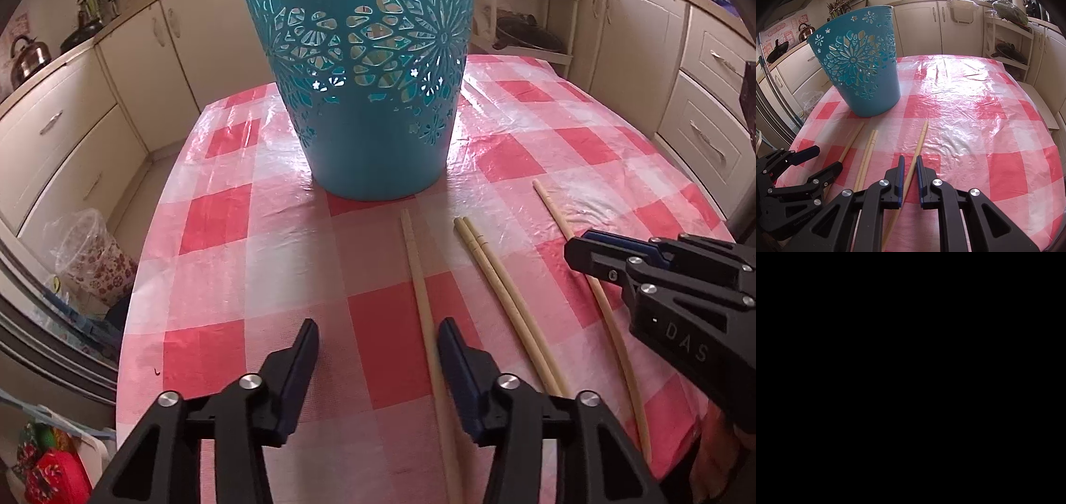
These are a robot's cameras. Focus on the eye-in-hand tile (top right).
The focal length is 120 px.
* **farther from camera (the point at (934, 128) vs the point at (857, 68)):** point at (934, 128)
* **distance camera to the bench located at (949, 124) (mm):** 157
* **the point at (881, 132) camera distance (mm):** 166
* **the point at (998, 76) or the point at (977, 133) in front:** point at (977, 133)
* **the point at (961, 42) observed depth (mm):** 772
* **depth to the point at (970, 54) (mm):** 821
